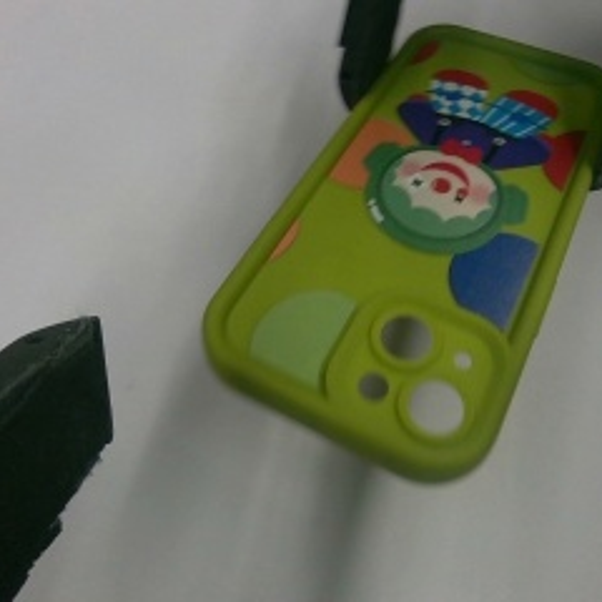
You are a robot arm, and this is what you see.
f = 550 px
the green case_width: 0.07m.
measured depth of the green case: 0.13m.
